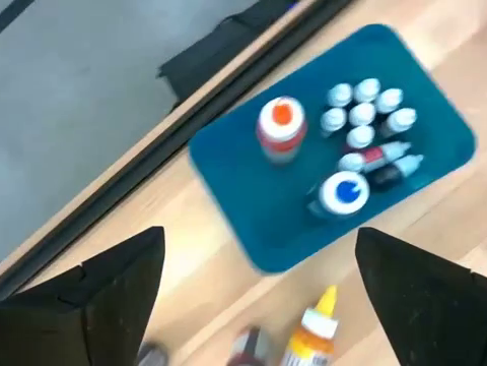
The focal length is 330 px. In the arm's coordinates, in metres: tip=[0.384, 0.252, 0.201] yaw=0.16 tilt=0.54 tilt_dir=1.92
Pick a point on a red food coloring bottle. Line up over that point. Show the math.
Red food coloring bottle: at (280, 123)
Where the gripper would land: (258, 245)
Error right in the image ~ 0.017 m
Error up in the image ~ 0.080 m
Image right, in the arm's axes = (cos(yaw), sin(yaw)) = (cos(0.16), sin(0.16)) = (0.987, 0.159)
Image up, in the arm's axes = (-sin(yaw), cos(yaw)) = (-0.159, 0.987)
Move = error right * image right + error up * image up = 0.017 * (0.987, 0.159) + 0.080 * (-0.159, 0.987) = (0.004, 0.082) m
Target = tip + move = (0.384, 0.252) + (0.004, 0.082) = (0.388, 0.334) m
Length of the move = sqrt(0.004**2 + 0.082**2) = 0.082 m
Lined up before the move (within 0.02 m)? 0.082 >= 0.02, so no
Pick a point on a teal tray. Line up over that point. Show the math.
Teal tray: at (424, 123)
Where the gripper would land: (258, 245)
Error right in the image ~ 0.135 m
Error up in the image ~ 0.096 m
Image right, in the arm's axes = (cos(yaw), sin(yaw)) = (cos(0.16), sin(0.16)) = (0.987, 0.159)
Image up, in the arm's axes = (-sin(yaw), cos(yaw)) = (-0.159, 0.987)
Move = error right * image right + error up * image up = 0.135 * (0.987, 0.159) + 0.096 * (-0.159, 0.987) = (0.118, 0.116) m
Target = tip + move = (0.384, 0.252) + (0.118, 0.116) = (0.502, 0.368) m
Length of the move = sqrt(0.118**2 + 0.116**2) = 0.165 m
Lined up before the move (within 0.02 m)? 0.165 >= 0.02, so no
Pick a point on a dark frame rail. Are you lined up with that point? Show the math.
Dark frame rail: at (167, 140)
Where the gripper would land: (258, 245)
Error right in the image ~ -0.085 m
Error up in the image ~ 0.099 m
Image right, in the arm's axes = (cos(yaw), sin(yaw)) = (cos(0.16), sin(0.16)) = (0.987, 0.159)
Image up, in the arm's axes = (-sin(yaw), cos(yaw)) = (-0.159, 0.987)
Move = error right * image right + error up * image up = -0.085 * (0.987, 0.159) + 0.099 * (-0.159, 0.987) = (-0.100, 0.084) m
Target = tip + move = (0.384, 0.252) + (-0.100, 0.084) = (0.284, 0.336) m
Length of the move = sqrt((-0.100)**2 + 0.084**2) = 0.131 m
Lined up (within 0.02 m)? 0.131 >= 0.02, so no
